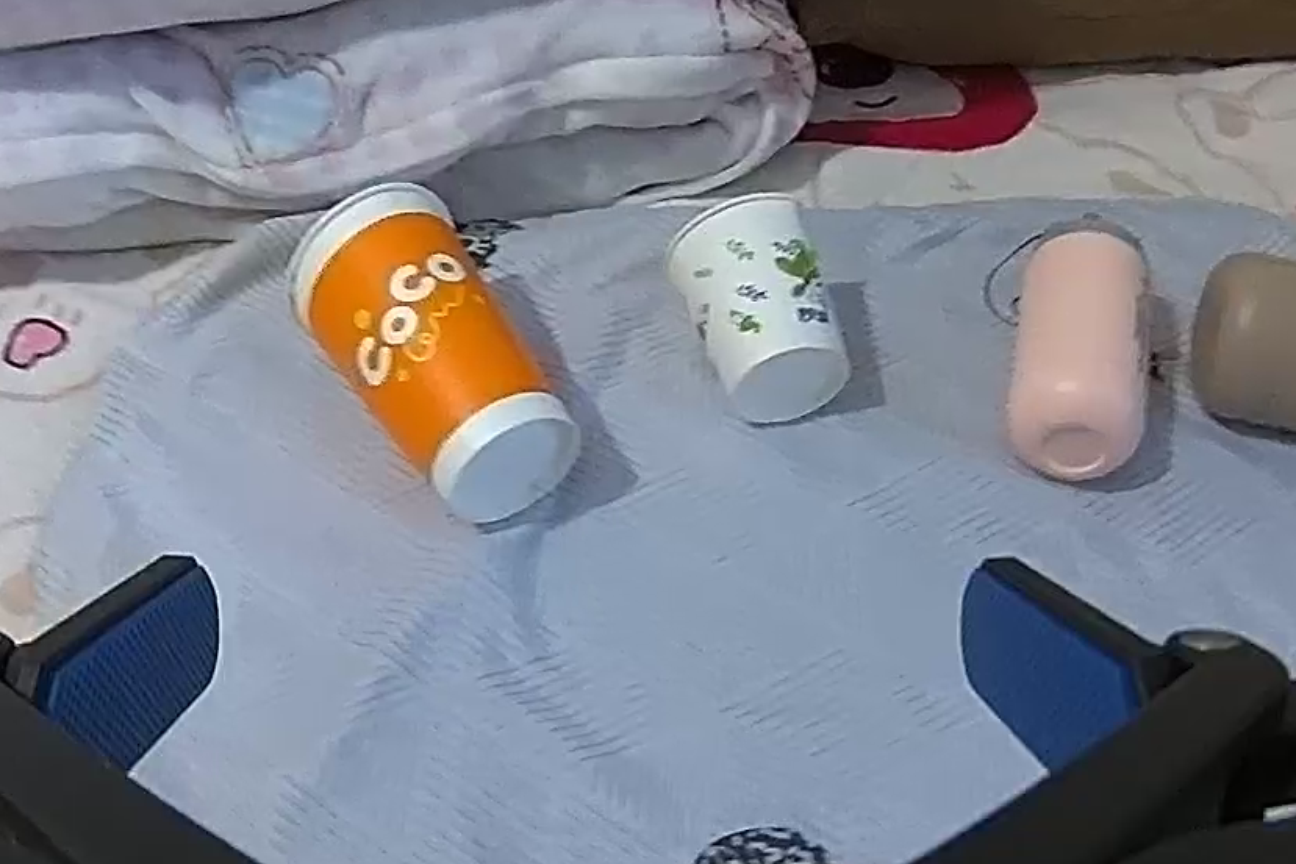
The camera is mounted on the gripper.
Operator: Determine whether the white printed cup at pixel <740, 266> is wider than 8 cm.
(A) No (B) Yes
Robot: A
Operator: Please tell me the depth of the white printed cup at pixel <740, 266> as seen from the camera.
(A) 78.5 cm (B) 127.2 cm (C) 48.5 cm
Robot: C
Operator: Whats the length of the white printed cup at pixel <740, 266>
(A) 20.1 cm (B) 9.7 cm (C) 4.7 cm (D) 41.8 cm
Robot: B
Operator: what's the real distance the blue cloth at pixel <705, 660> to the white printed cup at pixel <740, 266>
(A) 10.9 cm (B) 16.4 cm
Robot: B
